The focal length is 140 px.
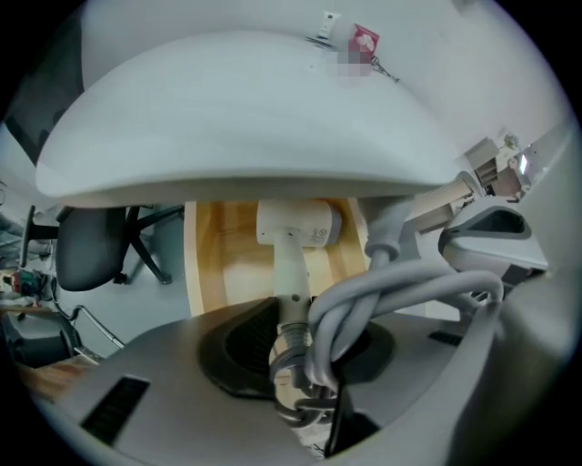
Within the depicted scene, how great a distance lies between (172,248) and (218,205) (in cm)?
65.3

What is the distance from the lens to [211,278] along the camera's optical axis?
0.516 ft

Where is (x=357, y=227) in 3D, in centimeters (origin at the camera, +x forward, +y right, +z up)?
(17.9, 9.1, 0.5)

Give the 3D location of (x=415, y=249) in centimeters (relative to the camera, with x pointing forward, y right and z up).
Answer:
(110.0, 123.6, -18.5)

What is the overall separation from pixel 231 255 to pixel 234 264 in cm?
1.7

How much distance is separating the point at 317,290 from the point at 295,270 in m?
0.14

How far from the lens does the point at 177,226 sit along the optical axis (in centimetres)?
64.7

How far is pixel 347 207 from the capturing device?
18.9 centimetres

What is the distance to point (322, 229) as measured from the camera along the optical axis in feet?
0.51

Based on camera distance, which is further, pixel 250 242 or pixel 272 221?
pixel 250 242

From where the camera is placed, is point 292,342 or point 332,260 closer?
point 292,342

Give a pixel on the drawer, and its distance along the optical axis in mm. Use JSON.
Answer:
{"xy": [215, 265], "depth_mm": 180}

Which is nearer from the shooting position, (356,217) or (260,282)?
(356,217)

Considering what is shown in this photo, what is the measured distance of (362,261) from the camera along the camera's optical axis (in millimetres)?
172

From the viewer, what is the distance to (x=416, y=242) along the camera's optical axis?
1141 mm

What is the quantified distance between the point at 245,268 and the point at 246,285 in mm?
30

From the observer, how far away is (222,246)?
223 millimetres

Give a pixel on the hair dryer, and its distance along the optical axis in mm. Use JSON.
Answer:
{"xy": [293, 226], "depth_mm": 150}

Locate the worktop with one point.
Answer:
[245, 118]

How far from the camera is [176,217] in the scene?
0.66 metres
